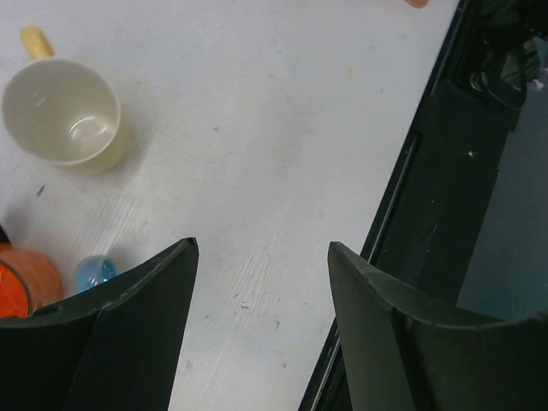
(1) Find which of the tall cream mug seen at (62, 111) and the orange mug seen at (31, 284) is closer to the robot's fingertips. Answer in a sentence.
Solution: The answer is the orange mug.
